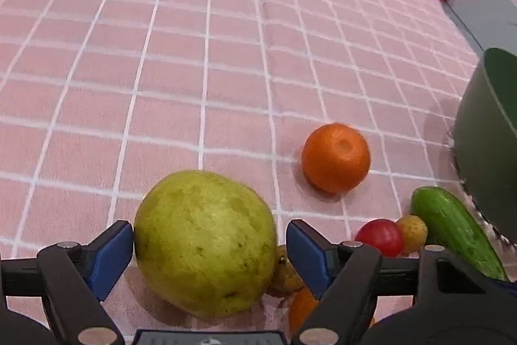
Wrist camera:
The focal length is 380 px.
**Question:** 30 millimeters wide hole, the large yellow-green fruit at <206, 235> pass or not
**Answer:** no

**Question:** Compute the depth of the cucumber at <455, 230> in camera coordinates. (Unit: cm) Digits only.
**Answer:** 19.4

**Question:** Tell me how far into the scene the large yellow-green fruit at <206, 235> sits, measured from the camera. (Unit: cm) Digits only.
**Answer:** 13.3

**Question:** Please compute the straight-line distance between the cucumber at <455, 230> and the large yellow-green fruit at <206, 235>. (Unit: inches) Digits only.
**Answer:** 6.6

